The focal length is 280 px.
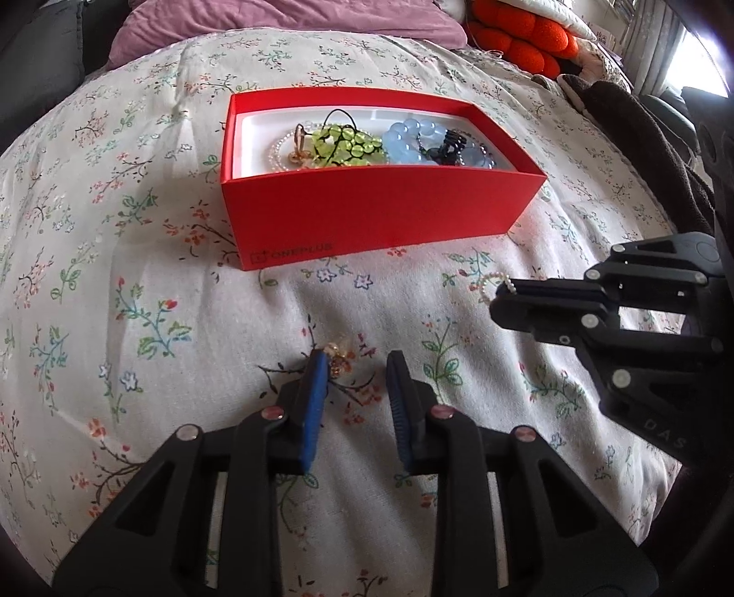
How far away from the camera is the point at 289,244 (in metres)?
0.13

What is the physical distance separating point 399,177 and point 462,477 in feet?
0.36

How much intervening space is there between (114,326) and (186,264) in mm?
50

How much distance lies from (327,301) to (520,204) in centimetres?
13.7

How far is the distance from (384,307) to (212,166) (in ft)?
0.49

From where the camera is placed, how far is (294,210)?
11.1 cm

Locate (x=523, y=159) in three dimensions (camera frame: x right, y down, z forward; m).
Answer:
(0.112, -0.086, 0.148)

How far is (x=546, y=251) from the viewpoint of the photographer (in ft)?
0.56

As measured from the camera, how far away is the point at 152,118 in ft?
0.61

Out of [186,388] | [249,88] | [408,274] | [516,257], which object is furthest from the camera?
[249,88]

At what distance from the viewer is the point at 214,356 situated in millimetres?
107

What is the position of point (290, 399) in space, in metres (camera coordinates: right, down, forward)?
(-0.021, 0.036, 0.086)

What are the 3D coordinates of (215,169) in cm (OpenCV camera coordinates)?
(-9.6, -8.2, 16.4)

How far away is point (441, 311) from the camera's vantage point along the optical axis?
13.8cm

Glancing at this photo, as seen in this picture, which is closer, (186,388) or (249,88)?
(186,388)

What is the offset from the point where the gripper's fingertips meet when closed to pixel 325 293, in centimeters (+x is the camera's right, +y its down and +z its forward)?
(-1.4, -3.3, 0.2)

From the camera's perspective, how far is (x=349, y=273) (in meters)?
0.14

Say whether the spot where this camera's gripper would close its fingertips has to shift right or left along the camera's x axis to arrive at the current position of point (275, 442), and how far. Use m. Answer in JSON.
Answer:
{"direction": "left", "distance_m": 0.022}

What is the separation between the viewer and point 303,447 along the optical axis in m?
0.07

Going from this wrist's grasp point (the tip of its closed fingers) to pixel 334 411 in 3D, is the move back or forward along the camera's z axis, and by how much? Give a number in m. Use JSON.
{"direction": "back", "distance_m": 0.023}

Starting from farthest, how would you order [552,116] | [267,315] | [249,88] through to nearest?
[552,116]
[249,88]
[267,315]

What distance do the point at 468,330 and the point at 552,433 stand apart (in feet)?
0.26

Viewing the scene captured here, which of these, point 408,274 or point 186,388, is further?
point 408,274

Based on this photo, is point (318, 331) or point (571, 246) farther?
point (571, 246)

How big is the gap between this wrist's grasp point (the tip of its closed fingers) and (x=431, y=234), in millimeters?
83

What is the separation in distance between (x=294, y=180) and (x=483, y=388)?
4.93 inches

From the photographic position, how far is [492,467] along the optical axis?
6.1 cm
